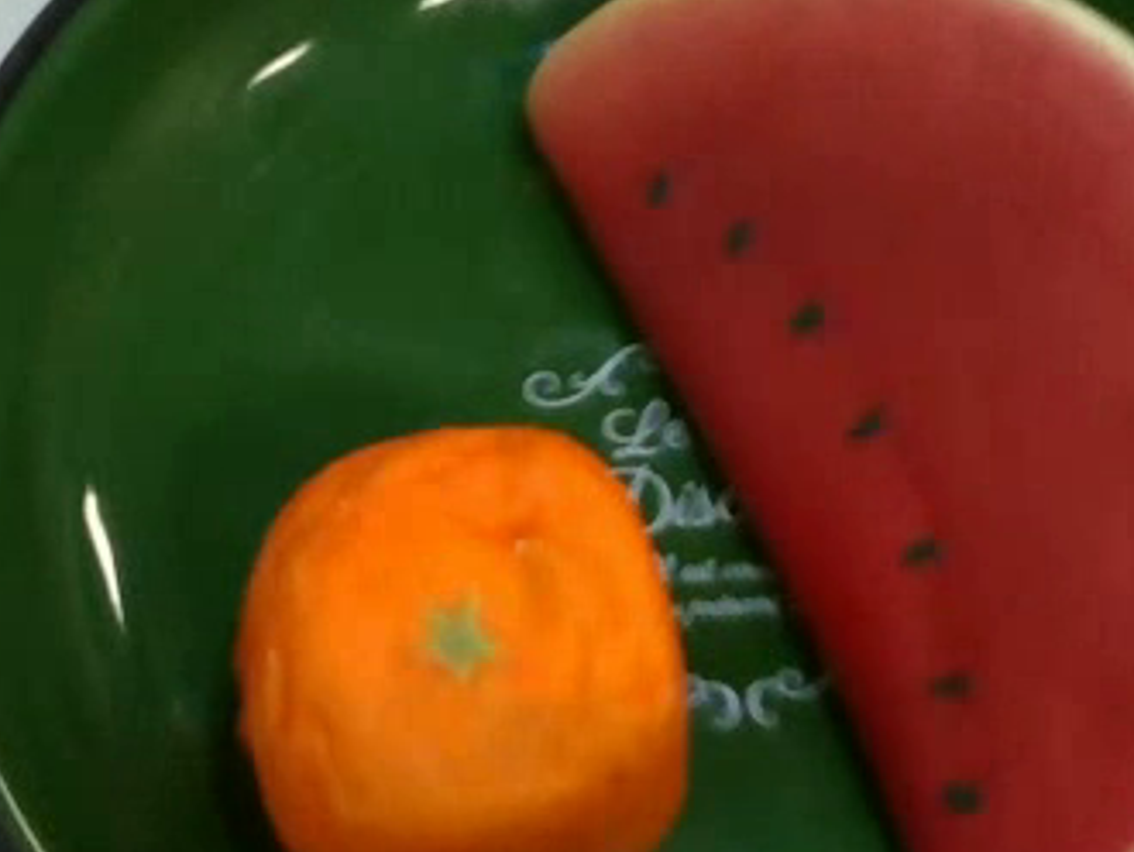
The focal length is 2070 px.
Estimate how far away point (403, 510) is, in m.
0.254
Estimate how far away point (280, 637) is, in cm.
25.4
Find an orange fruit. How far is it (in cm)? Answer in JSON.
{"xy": [462, 661], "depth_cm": 25.0}
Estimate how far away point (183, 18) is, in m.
0.302
